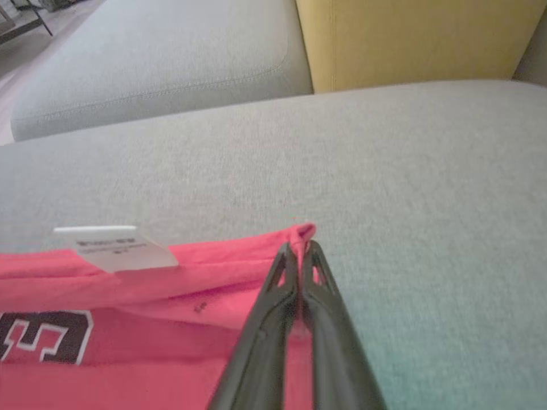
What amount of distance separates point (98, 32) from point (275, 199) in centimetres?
65.4

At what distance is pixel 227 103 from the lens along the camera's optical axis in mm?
485

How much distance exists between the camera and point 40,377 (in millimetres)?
165

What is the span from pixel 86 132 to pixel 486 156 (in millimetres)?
430

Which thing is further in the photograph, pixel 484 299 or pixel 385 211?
pixel 385 211

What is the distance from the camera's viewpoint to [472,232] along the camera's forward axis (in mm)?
179

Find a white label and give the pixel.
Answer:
(113,249)

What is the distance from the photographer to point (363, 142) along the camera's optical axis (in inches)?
10.09

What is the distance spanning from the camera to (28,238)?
0.794 feet

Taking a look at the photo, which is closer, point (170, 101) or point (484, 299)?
point (484, 299)

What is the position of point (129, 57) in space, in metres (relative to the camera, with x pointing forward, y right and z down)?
(0.528, -0.252, -0.258)

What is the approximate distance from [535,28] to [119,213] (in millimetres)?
556

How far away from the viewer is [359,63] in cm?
39.7

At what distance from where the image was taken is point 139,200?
247 mm

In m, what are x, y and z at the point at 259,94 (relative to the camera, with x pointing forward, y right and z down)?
(0.484, -0.022, -0.183)

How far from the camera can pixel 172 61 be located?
504 mm

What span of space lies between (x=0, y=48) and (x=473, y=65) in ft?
9.806

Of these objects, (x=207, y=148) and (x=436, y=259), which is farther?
(x=207, y=148)
